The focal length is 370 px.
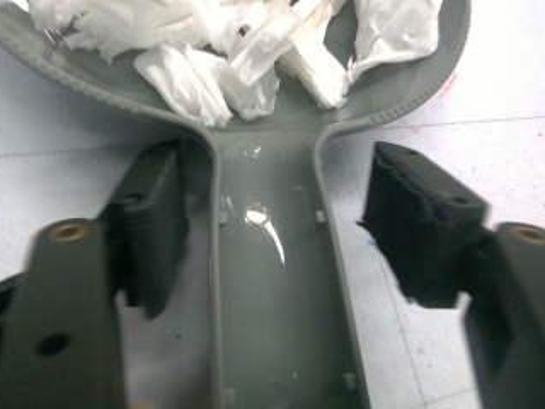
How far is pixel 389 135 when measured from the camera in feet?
0.454

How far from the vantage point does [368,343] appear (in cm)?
10.8

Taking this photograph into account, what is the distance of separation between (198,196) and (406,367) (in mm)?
78

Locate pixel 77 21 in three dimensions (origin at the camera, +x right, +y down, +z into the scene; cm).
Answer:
(-5.4, -5.1, 9.8)

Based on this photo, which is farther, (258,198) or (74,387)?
(258,198)

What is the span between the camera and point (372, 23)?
0.127 m

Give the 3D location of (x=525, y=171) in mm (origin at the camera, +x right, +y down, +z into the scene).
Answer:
(99, -13, 150)

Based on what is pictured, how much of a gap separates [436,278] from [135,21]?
105mm

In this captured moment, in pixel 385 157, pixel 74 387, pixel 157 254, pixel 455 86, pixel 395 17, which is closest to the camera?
pixel 74 387

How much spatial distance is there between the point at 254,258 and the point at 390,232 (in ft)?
0.111

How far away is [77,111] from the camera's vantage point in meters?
0.111

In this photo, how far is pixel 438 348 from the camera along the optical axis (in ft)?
0.370

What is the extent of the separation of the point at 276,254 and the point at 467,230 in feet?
0.123

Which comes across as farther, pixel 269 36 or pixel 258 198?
pixel 269 36

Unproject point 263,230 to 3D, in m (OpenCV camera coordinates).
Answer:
(-0.002, 0.006, 0.082)

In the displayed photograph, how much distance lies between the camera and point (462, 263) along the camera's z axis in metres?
0.075

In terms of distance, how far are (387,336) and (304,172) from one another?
5.8cm

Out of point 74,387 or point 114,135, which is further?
point 114,135

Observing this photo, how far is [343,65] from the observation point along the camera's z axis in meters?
0.133

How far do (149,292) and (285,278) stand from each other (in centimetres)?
2.8

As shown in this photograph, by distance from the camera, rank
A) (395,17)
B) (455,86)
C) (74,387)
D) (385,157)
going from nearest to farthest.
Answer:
1. (74,387)
2. (385,157)
3. (395,17)
4. (455,86)

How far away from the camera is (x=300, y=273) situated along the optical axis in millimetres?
79

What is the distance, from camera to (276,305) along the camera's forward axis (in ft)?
0.248
